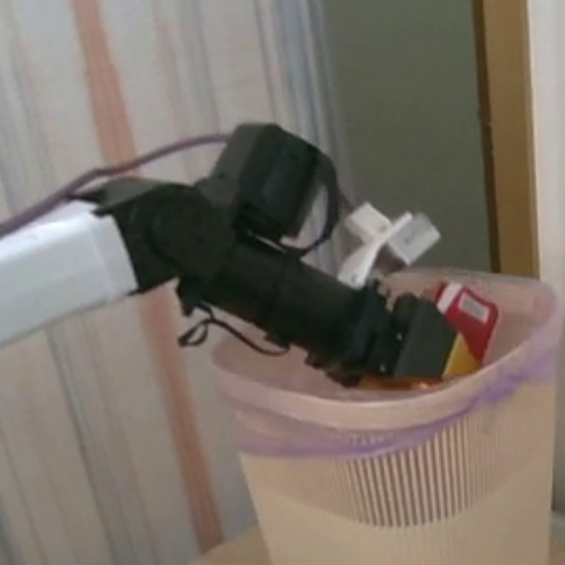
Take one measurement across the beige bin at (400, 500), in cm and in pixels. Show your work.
Actual span ≈ 24.5 cm
Edge pixels: (264, 540), (551, 456)
Span in pixels = √((551 − 264)² + (540 − 456)²) = 299 px
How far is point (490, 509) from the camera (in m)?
0.616
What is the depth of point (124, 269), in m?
0.484
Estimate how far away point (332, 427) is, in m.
0.554
